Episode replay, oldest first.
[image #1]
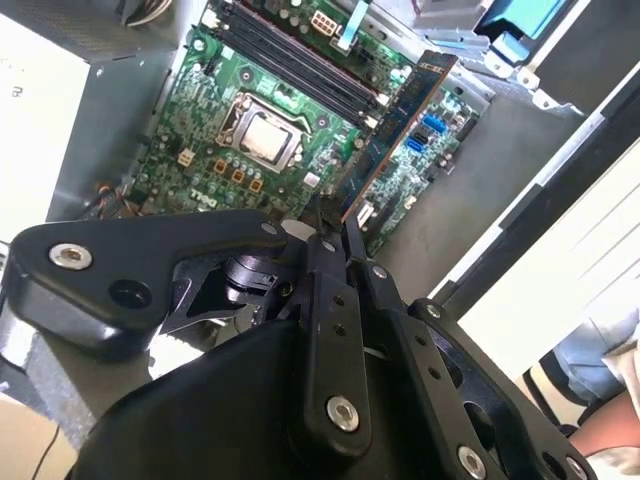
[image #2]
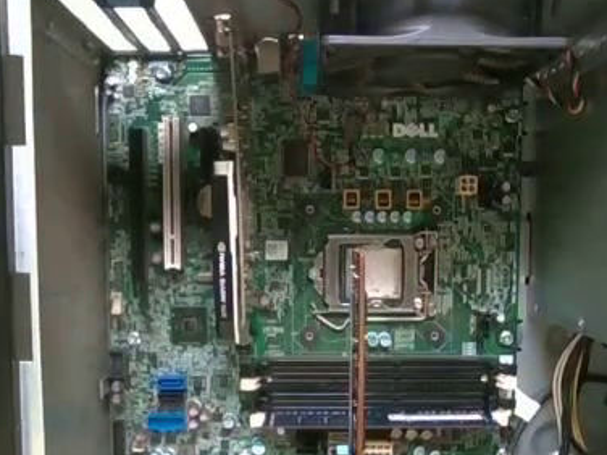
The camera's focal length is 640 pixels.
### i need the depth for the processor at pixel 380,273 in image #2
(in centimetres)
about 37.4 cm

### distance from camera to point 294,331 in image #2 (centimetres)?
about 37.8 cm

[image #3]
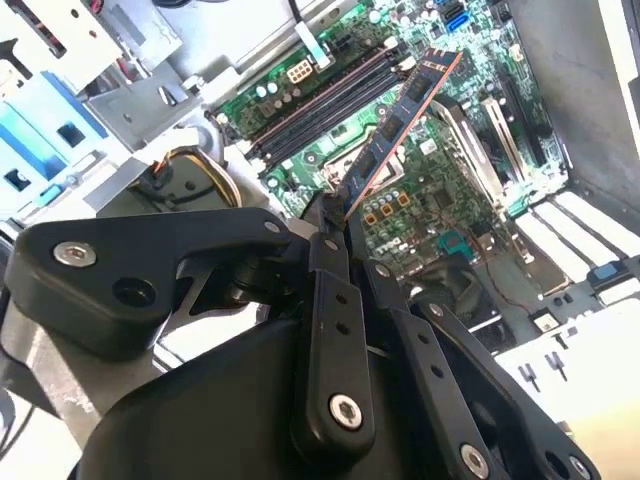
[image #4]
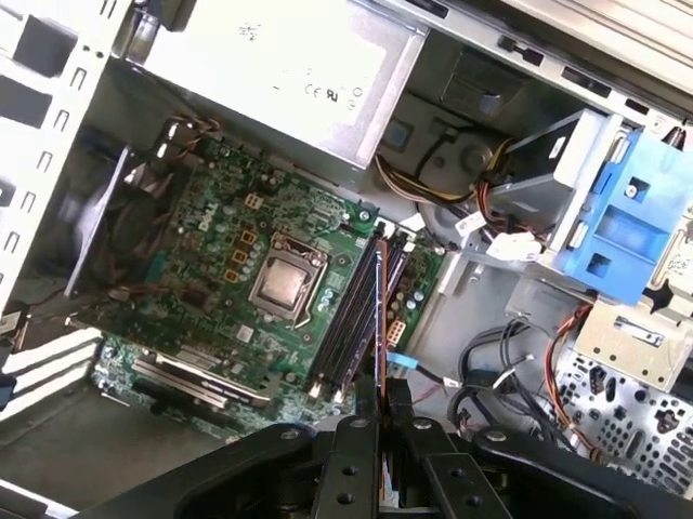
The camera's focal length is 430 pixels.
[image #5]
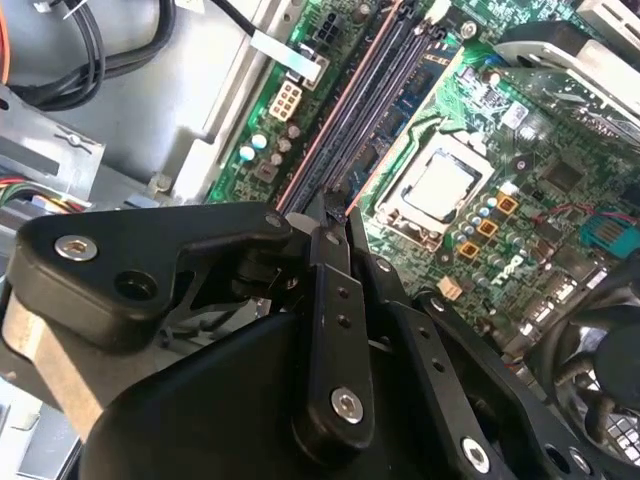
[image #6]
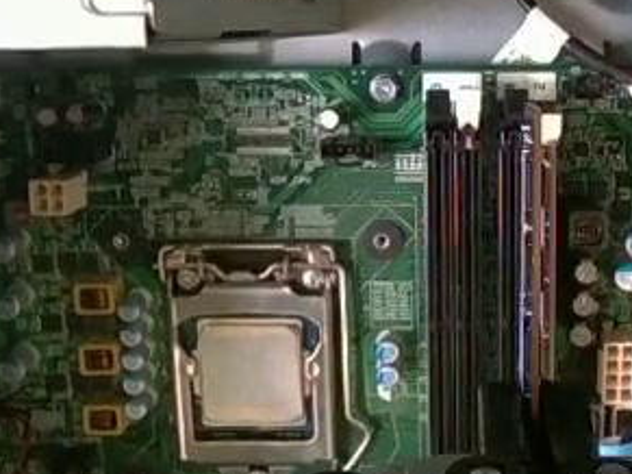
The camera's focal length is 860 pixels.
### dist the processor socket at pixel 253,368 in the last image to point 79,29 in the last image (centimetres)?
about 16.9 cm

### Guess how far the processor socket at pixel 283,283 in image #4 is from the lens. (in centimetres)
about 37.1 cm

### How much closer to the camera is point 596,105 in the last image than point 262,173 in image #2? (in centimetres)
15.0 cm

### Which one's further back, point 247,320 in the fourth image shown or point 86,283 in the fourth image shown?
point 247,320 in the fourth image shown

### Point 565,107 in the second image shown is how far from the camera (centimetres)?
about 32.8 cm

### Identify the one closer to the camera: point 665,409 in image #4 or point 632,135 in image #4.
point 632,135 in image #4

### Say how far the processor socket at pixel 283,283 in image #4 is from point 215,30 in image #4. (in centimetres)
about 20.5 cm

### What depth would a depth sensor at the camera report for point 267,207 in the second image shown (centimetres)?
about 37.9 cm

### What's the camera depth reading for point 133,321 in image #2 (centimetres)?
about 37.7 cm

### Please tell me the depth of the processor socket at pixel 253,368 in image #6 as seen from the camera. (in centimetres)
about 25.8 cm

